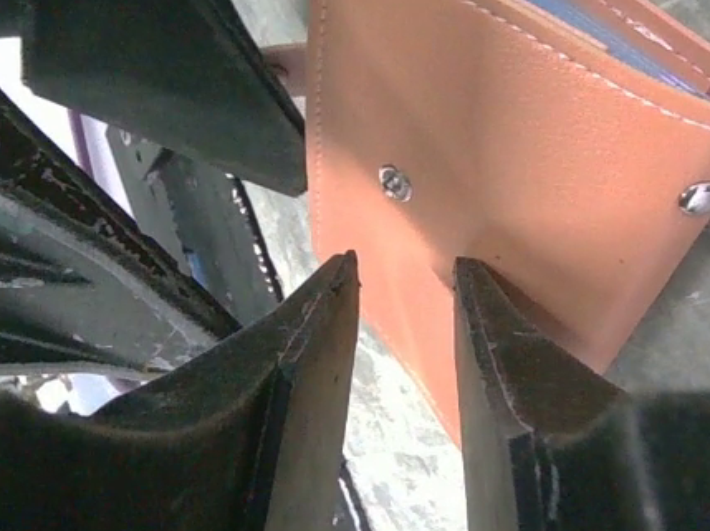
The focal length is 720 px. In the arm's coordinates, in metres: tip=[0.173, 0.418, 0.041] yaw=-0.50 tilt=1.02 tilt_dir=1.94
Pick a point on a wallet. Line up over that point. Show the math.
Wallet: at (528, 169)
Spot straight below the gripper: (404, 272)
Offset right in the image ≈ 0.029 m
Offset up in the image ≈ 0.027 m
Image right, in the arm's axes = (cos(yaw), sin(yaw)) = (cos(-0.50), sin(-0.50)) = (0.878, -0.479)
Image up, in the arm's axes = (-sin(yaw), cos(yaw)) = (0.479, 0.878)
Move = offset right × image right + offset up × image up = 0.029 × (0.878, -0.479) + 0.027 × (0.479, 0.878) = (0.038, 0.010) m
New position = tip + move = (0.173, 0.418) + (0.038, 0.010) = (0.211, 0.428) m
Distance to move = √(0.038² + 0.010²) = 0.039 m
Lined up already (within 0.02 m)? 0.039 ≥ 0.02, so no
